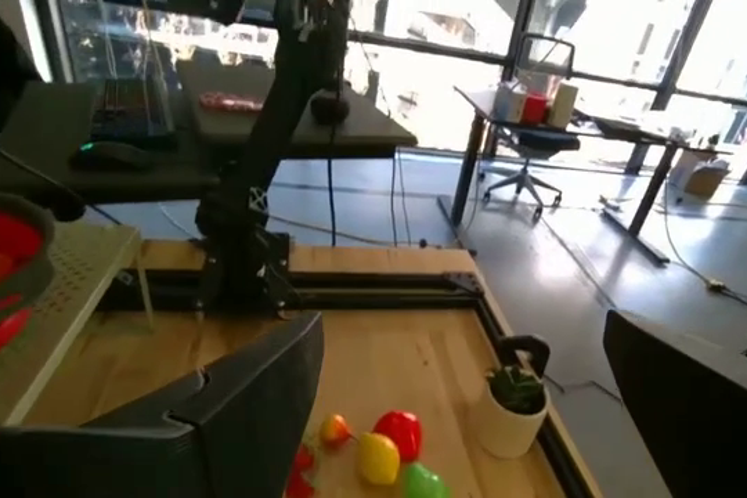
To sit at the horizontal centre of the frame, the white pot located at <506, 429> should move left.
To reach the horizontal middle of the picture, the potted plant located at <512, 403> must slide left.
